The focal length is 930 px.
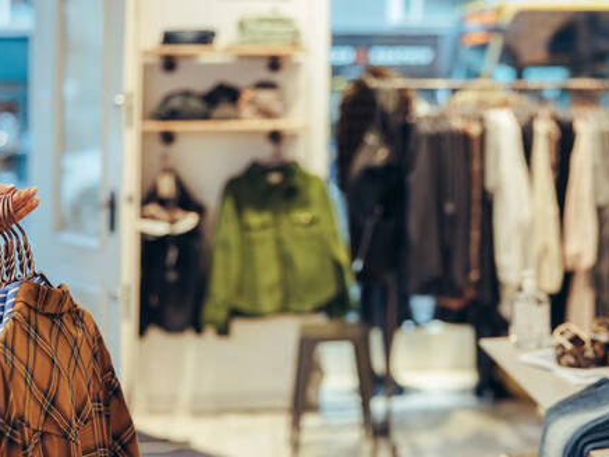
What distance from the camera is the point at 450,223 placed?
3865 millimetres

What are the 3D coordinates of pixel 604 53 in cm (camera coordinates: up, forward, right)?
(87, 473, 148)

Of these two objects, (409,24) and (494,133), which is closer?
(494,133)

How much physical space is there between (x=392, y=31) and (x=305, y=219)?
4.92 feet

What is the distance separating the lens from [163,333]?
13.9 feet

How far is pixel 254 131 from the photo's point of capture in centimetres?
427

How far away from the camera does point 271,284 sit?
418 cm

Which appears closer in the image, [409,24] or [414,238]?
[414,238]

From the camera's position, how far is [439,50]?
517cm

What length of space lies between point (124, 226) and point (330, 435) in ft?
4.22

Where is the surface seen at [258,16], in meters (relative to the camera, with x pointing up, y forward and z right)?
(0.94, 4.09, -0.20)

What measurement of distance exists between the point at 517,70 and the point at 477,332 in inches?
52.3

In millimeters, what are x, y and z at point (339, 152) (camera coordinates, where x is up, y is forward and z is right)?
(335, 4115, 152)

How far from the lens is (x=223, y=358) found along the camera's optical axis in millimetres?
4308

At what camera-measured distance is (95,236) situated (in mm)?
3856

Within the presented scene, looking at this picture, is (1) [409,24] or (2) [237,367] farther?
(1) [409,24]

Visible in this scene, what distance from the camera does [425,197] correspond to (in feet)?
12.5

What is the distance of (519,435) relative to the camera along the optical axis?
4086 mm

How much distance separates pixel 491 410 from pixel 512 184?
3.84 feet

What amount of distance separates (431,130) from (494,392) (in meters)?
1.46

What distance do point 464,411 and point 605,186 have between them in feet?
4.04
